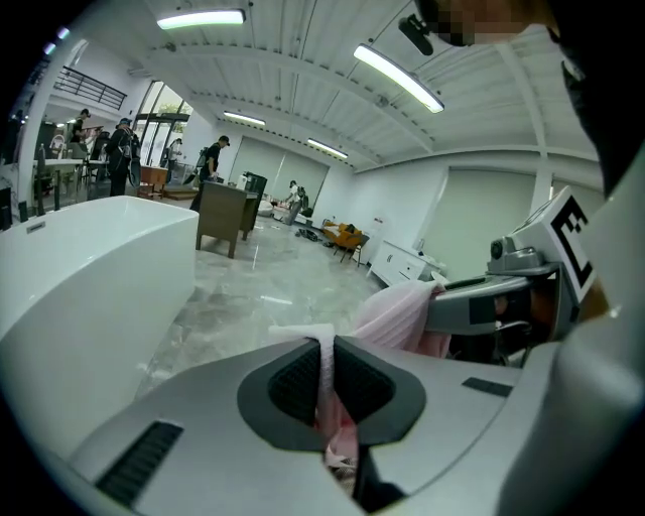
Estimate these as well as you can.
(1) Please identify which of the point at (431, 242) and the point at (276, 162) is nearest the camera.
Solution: The point at (431, 242) is closer.
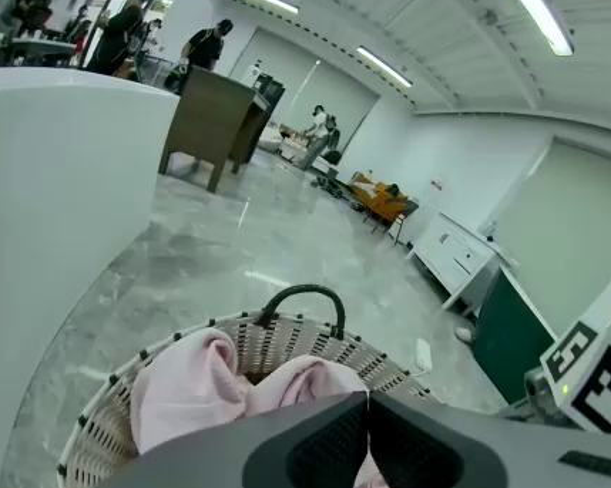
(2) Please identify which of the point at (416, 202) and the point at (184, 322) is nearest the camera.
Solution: The point at (184, 322) is closer.
